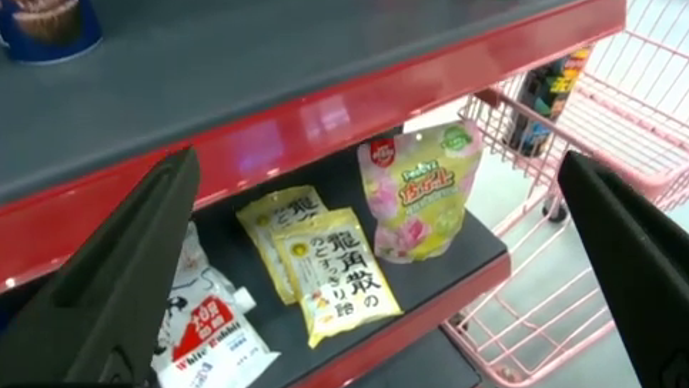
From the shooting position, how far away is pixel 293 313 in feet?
2.078

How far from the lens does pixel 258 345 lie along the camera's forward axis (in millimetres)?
587

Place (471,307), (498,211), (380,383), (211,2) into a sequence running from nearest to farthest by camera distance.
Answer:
(211,2)
(380,383)
(471,307)
(498,211)

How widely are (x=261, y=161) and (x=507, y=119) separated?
1.636 ft

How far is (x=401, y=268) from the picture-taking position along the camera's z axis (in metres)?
0.682

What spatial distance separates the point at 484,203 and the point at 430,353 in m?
0.573

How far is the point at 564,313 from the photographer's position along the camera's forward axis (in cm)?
115.4

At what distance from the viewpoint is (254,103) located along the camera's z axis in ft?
0.909

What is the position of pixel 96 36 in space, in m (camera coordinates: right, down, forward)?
(-0.180, -0.114, 0.337)

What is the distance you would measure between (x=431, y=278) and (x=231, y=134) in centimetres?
47.0

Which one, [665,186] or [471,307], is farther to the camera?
[471,307]

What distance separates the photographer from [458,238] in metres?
0.719

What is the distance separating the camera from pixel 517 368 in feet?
3.460

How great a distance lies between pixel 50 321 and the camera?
0.248 feet

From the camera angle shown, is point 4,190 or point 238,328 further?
point 238,328

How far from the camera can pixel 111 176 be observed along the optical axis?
0.248 meters

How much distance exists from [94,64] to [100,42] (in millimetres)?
34

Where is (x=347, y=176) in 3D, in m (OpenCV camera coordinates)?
(0.005, -0.031, 0.815)

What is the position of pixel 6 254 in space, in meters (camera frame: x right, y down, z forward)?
(-0.170, 0.030, 0.236)

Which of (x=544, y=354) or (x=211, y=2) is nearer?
(x=211, y=2)

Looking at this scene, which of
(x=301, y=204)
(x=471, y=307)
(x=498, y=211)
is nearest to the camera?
(x=301, y=204)

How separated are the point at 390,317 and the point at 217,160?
0.424 meters

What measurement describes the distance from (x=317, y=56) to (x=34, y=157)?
0.175m
